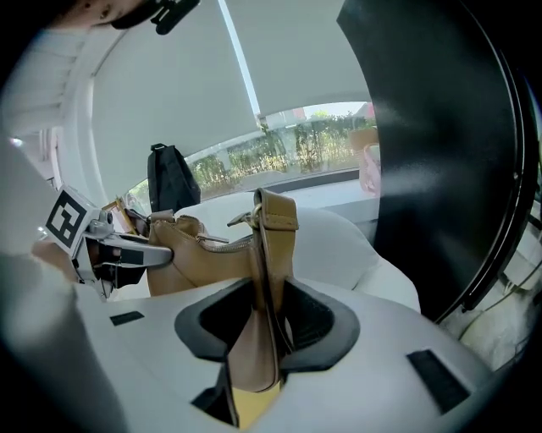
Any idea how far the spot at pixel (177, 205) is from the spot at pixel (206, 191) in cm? 31.1 centimeters
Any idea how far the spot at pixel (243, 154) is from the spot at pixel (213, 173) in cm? 24.8 centimeters
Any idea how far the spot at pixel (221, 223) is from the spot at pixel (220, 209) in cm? 4.7 centimeters
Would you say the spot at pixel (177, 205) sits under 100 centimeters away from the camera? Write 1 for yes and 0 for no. 1
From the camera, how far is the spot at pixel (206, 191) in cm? 86.2 centimeters
